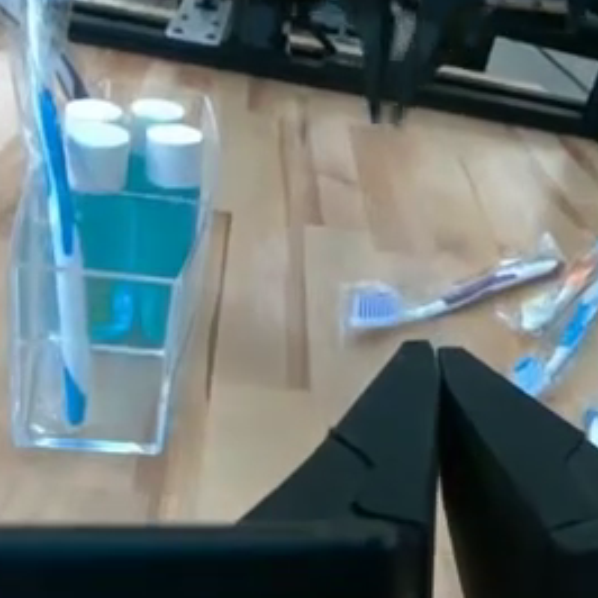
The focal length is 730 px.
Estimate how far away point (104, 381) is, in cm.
28.1
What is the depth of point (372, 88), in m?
0.40
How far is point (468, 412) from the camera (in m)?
0.08
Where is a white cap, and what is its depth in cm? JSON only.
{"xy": [174, 140], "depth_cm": 24.2}
